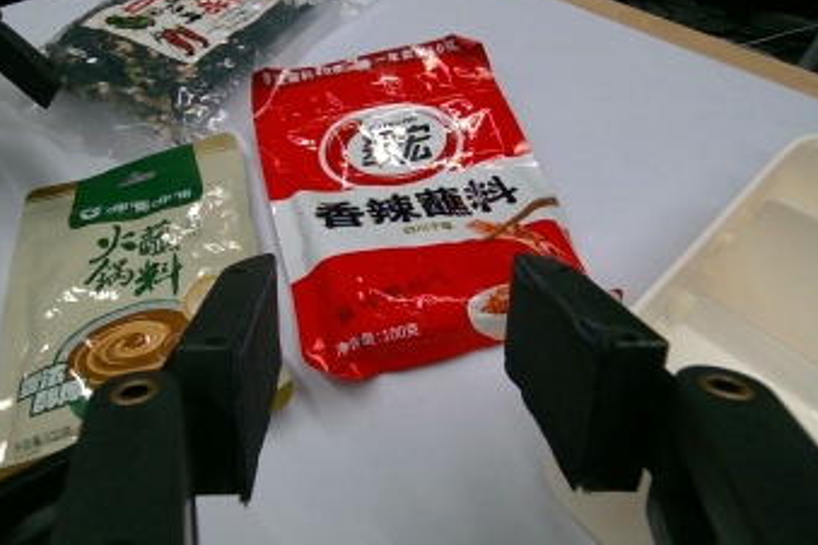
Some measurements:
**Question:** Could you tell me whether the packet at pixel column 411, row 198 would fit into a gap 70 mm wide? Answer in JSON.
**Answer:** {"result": false}

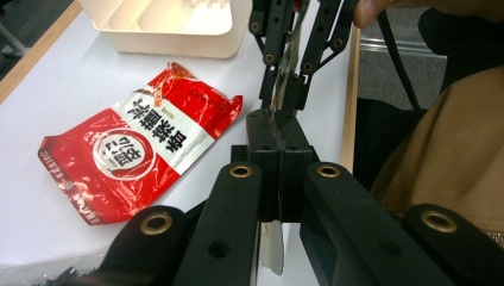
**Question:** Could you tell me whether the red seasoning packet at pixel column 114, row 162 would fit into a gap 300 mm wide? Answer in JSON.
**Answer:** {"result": true}

